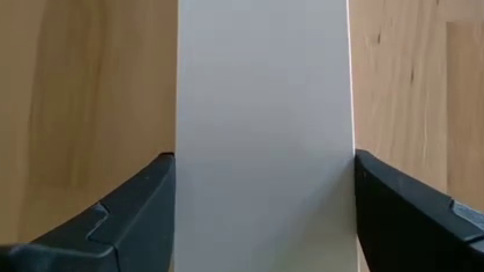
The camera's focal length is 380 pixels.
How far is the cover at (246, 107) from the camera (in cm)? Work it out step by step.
Real size: about 4.5 cm
Endpoints: (177, 107), (350, 107)
Size in the image = 350 - 177 = 173 px
Depth = focal length * real size / size in the image = 380 * 4.5 / 173 = 9.9 cm
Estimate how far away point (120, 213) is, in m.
0.07
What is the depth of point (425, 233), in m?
0.07
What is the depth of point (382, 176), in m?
0.09
